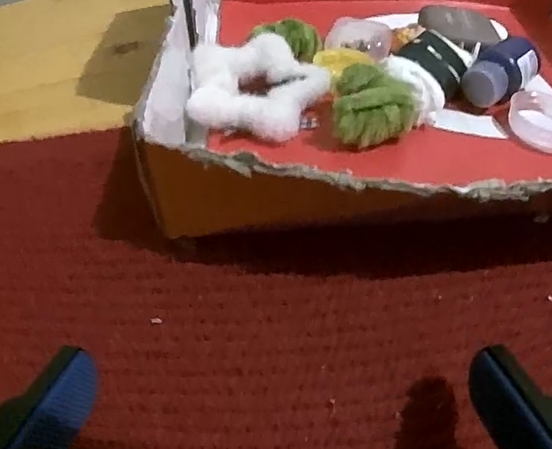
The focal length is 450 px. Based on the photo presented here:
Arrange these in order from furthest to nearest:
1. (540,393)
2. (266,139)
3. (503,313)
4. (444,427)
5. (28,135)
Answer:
(28,135), (266,139), (503,313), (444,427), (540,393)

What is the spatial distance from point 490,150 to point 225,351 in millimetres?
137

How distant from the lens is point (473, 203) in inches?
4.70

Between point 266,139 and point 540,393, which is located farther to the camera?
point 266,139

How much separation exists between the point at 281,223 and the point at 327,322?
0.033m

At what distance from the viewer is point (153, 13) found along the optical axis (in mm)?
299

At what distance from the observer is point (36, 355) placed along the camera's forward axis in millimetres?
127

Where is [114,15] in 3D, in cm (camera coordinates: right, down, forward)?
(-12.4, -15.9, 30.3)

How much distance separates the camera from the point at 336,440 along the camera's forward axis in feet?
0.363

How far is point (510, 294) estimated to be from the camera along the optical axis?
136 mm

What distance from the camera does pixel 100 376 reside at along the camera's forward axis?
123 millimetres

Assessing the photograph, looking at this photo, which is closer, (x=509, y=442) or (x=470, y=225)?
(x=509, y=442)

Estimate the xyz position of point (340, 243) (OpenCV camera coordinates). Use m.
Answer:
(0.022, 0.007, 0.153)

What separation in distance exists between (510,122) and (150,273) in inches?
6.74

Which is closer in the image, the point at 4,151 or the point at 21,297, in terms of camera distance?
the point at 21,297

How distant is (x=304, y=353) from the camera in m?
0.128

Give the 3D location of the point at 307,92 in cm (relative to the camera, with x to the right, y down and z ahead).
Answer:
(1.3, -5.6, 18.5)

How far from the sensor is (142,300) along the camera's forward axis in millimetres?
141

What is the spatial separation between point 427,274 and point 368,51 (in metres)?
0.131

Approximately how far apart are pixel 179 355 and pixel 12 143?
150mm

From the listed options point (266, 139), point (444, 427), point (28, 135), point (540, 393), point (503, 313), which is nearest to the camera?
point (540, 393)

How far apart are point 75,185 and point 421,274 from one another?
0.140 meters

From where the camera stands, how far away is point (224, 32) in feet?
0.825
